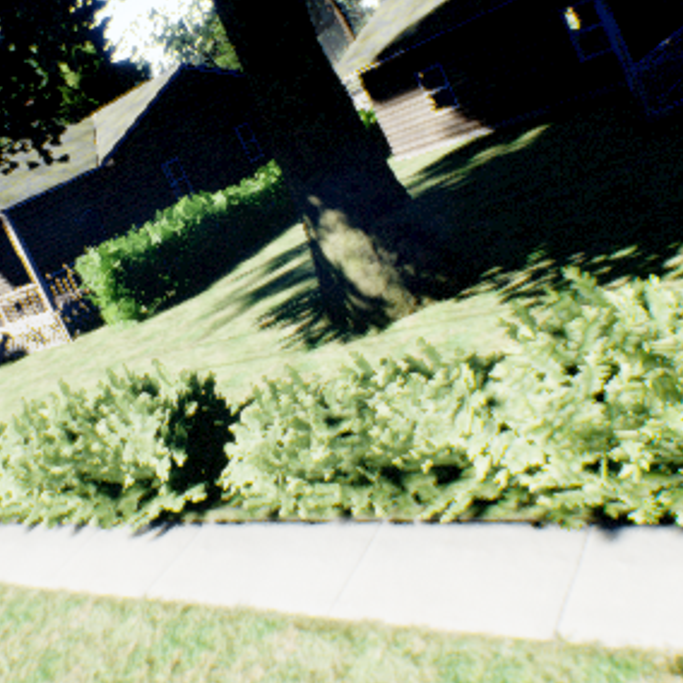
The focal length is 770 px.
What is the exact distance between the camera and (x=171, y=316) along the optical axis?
782 inches

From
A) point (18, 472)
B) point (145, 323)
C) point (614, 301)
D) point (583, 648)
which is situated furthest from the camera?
point (145, 323)

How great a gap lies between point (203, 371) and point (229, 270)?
857 centimetres

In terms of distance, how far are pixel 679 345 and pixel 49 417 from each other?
329 inches

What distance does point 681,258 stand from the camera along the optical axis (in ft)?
34.1

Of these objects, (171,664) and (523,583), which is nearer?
(523,583)

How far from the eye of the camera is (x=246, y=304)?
57.8 ft

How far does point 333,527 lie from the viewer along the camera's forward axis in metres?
7.68

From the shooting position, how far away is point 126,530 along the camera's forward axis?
928cm

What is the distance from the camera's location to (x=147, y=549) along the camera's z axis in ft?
28.4

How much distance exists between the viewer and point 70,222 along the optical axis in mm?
27255

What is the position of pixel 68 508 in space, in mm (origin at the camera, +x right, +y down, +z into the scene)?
(-3509, 2102, 9760)

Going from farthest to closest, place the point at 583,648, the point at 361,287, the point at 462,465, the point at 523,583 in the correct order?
the point at 361,287, the point at 462,465, the point at 523,583, the point at 583,648

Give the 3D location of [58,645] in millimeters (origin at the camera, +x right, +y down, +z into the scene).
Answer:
(-2768, 2888, 7586)

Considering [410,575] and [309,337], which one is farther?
[309,337]

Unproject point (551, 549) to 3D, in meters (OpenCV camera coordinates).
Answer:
(1.42, 1.43, 6.35)

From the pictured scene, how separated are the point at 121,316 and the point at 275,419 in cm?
1357

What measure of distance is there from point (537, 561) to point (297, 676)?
6.29 feet

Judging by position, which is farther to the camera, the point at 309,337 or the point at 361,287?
the point at 309,337

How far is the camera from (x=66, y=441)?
1007 centimetres

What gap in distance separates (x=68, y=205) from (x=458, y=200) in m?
15.4

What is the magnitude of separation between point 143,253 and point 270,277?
432 centimetres

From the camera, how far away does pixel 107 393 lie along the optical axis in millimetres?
10642
